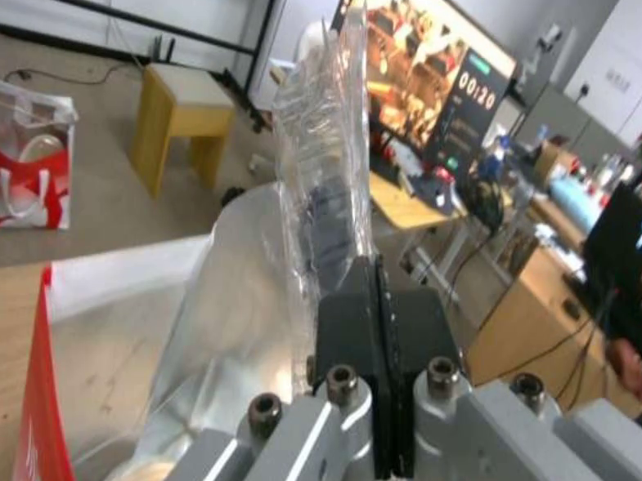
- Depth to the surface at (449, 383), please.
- Looks like 9.1 centimeters.
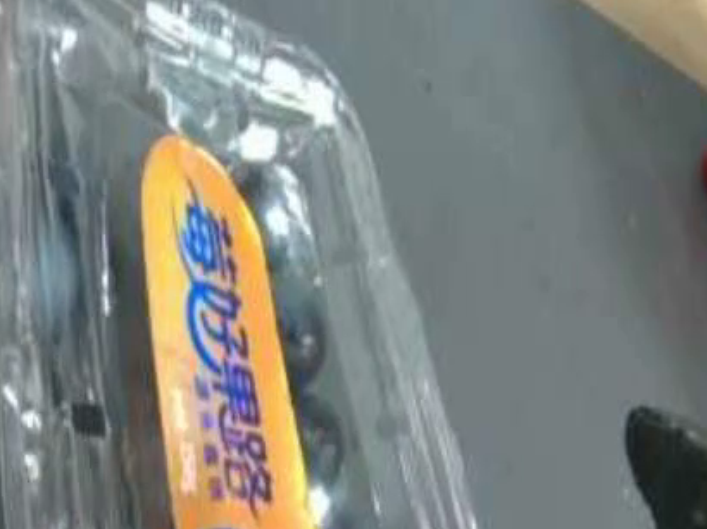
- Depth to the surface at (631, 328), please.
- Looks like 36.1 centimeters.
